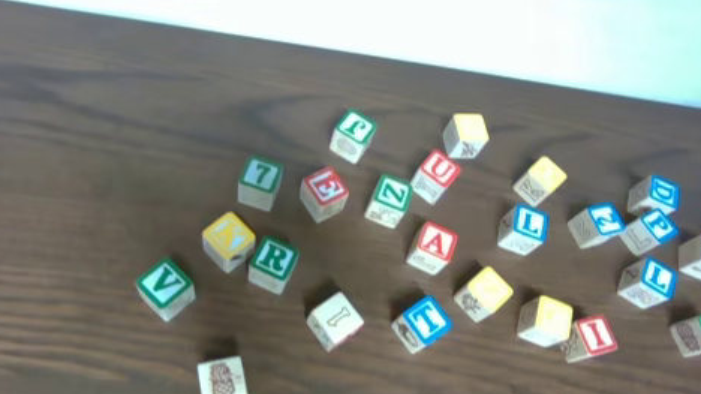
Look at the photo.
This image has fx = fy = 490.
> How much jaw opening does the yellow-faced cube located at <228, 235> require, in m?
0.037 m.
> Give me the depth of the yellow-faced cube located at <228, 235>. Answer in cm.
37.4 cm.
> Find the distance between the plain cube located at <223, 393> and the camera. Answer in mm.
329 mm.
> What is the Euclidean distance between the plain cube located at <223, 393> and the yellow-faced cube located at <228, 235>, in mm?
118 mm.
